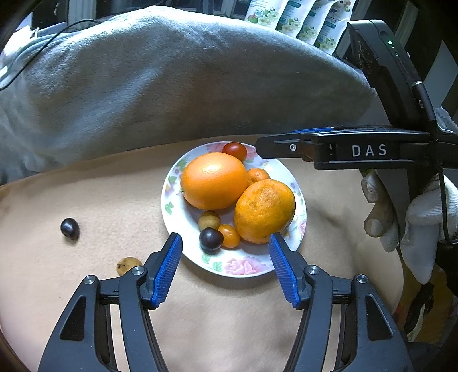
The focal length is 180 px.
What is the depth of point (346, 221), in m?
0.26
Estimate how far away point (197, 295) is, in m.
0.17
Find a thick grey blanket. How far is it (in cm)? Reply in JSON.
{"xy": [171, 85], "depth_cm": 15.7}
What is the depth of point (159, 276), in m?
0.07
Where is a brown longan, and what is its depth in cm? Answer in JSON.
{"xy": [127, 264], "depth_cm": 14.7}
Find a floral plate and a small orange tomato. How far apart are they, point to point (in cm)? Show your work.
Floral plate: pixel (243, 267), depth ≈ 16.8 cm
Small orange tomato: pixel (229, 235), depth ≈ 18.6 cm
Difference in the image plane ≈ 3.4 cm
Depth difference = 18.6 − 16.8 = 1.8 cm
Straight-line distance = √(difference in the image plane² + depth difference²) = √(3.4² + 1.8²) = 3.8 cm
